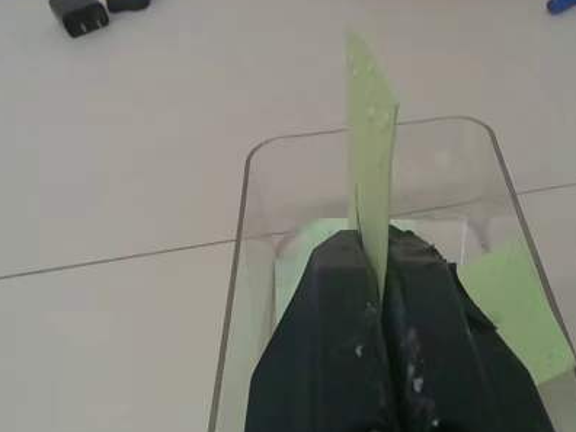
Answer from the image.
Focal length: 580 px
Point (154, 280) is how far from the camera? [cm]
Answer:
Roughly 27.8cm from the viewpoint.
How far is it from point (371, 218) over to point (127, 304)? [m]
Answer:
I get 0.208m.
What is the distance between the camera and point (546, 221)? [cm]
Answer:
It's about 25.2cm away.
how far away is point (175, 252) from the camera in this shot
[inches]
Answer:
Roughly 11.3in from the viewpoint.
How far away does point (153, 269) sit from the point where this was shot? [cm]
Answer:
Depth: 28.3cm.
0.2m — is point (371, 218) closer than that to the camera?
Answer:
yes
